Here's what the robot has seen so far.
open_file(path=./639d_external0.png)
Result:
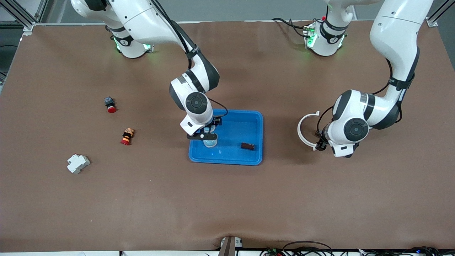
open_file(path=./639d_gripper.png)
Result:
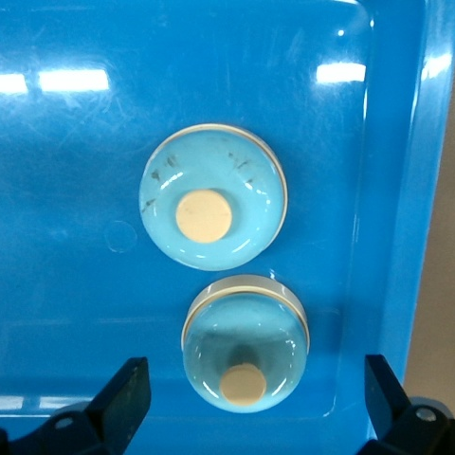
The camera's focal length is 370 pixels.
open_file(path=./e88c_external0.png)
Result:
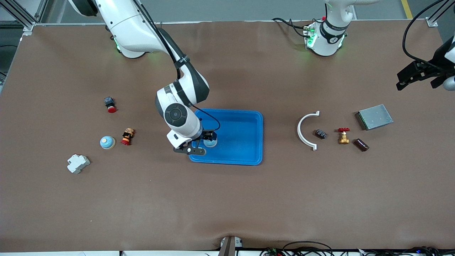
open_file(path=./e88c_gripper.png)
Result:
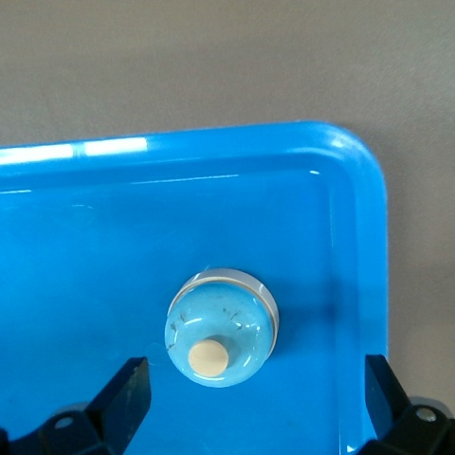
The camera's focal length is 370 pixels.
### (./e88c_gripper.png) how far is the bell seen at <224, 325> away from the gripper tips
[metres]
0.028

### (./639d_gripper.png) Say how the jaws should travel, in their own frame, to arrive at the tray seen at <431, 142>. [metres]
right by 0.068 / up by 0.095 / back by 0.014

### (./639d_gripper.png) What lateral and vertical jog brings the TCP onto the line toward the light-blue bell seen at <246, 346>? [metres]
left by 0.004 / up by 0.011

